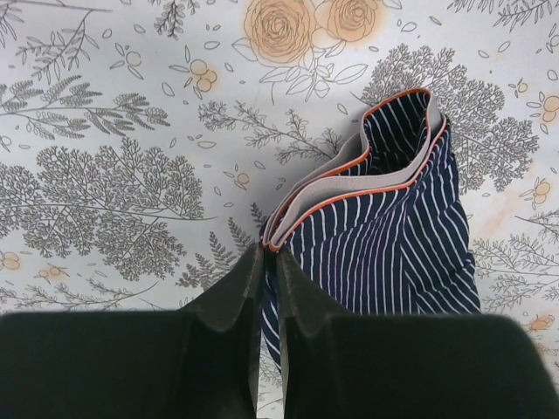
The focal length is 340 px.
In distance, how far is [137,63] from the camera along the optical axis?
0.639 ft

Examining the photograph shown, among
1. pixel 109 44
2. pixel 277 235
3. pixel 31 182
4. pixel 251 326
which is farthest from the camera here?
pixel 31 182

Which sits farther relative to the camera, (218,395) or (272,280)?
(272,280)

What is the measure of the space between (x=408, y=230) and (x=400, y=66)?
0.327 feet

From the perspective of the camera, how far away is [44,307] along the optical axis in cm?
26.5

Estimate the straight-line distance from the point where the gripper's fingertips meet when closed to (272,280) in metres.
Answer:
0.013

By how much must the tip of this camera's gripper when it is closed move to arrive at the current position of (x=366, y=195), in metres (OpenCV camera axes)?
(0.044, -0.026, 0.008)

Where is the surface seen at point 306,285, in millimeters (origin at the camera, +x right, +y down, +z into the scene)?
(10, 21, 98)

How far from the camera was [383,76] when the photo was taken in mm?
204

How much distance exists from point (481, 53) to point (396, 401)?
0.234 meters

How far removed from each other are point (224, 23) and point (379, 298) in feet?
0.606

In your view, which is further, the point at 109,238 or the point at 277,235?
the point at 109,238

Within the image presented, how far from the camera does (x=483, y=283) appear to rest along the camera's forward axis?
0.898 ft

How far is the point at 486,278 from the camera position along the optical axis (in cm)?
27.2

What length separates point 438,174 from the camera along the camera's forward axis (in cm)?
20.5

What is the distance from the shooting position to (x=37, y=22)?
184 mm

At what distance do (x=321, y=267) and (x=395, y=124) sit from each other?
0.319ft

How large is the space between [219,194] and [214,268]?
0.196 feet

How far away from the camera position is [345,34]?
7.62 inches

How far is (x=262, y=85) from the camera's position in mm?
203

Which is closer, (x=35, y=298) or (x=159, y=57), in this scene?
(x=159, y=57)

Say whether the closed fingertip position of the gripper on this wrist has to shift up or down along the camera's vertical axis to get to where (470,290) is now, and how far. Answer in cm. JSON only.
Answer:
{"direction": "down", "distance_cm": 3.9}

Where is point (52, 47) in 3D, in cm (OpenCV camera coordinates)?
(-12.3, -9.3, 19.0)

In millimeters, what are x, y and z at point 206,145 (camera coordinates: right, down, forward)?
(-42, -43, 217)

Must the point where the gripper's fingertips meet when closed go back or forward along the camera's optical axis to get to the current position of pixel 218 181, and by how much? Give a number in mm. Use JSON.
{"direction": "forward", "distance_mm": 78}

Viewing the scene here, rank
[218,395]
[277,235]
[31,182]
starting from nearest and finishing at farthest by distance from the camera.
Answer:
[218,395], [277,235], [31,182]

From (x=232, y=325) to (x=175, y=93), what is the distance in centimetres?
17.2
